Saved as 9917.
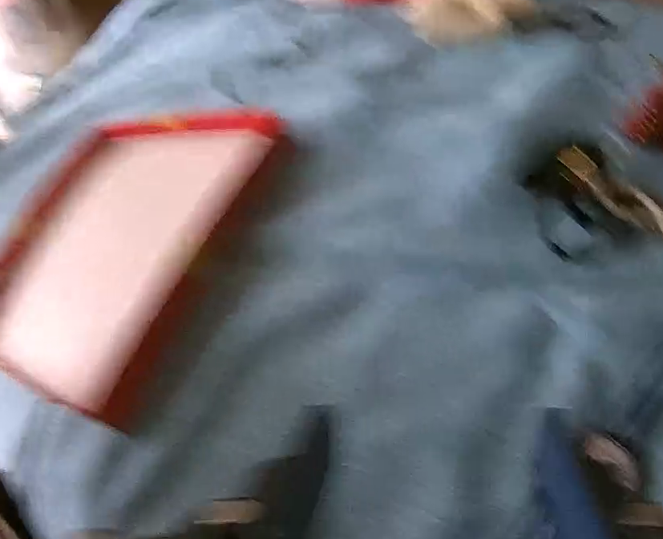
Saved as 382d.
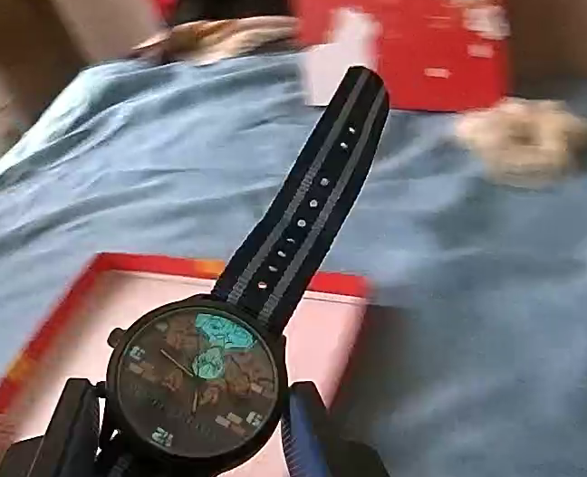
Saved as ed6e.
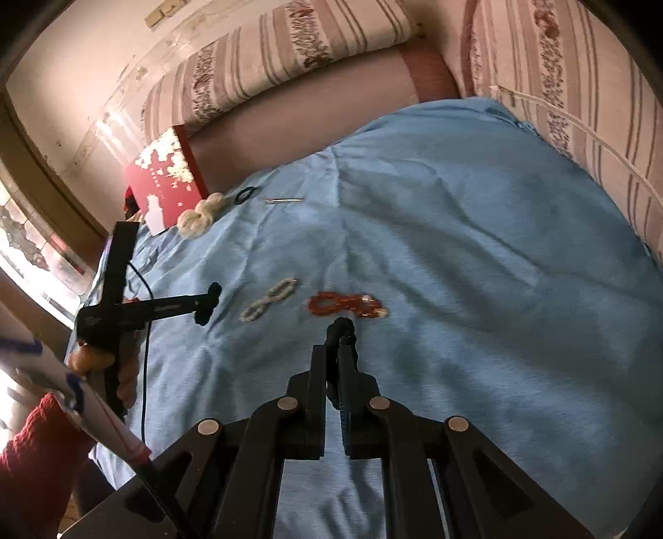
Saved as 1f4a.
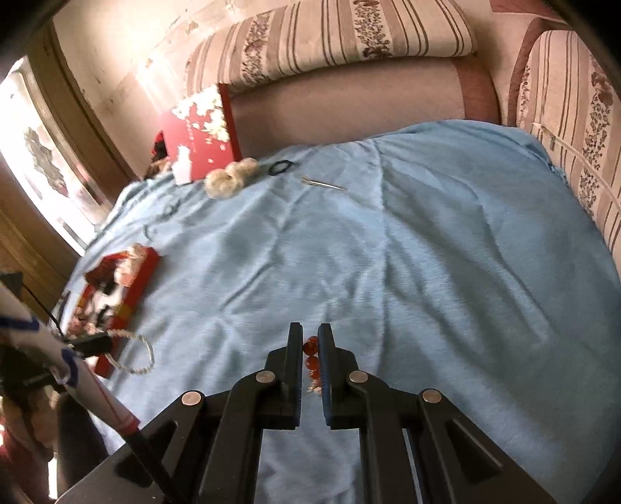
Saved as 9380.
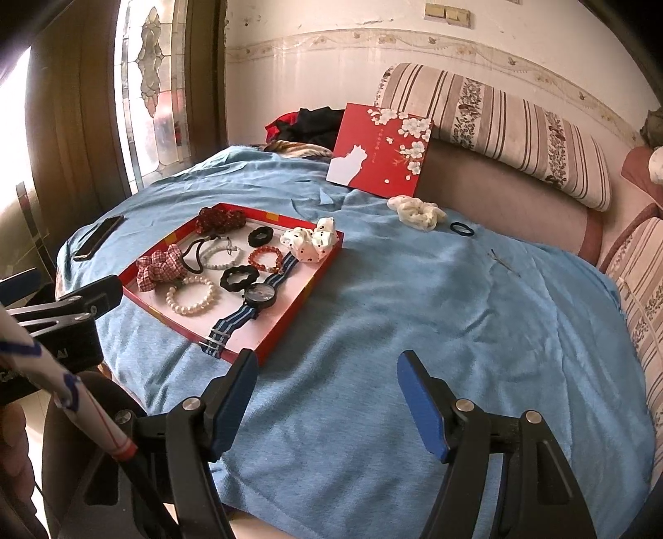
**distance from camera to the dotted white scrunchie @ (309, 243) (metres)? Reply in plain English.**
0.353 m from the camera.

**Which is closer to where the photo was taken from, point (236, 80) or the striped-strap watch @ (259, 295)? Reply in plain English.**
the striped-strap watch @ (259, 295)

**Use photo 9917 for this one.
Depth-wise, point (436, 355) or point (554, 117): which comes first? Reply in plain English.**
Point (436, 355), by the look of it.

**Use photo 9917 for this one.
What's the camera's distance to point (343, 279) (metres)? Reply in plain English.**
0.288 m from the camera.

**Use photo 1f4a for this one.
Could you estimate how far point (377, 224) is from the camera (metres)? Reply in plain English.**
0.264 m, roughly.

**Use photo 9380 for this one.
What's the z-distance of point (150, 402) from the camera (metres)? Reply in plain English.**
Depth: 0.203 m.

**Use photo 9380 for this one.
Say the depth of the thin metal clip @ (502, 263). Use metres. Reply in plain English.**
The camera is 0.419 m from the thin metal clip @ (502, 263).

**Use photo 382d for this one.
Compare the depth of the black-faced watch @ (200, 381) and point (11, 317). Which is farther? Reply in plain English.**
Point (11, 317) is the more distant one.

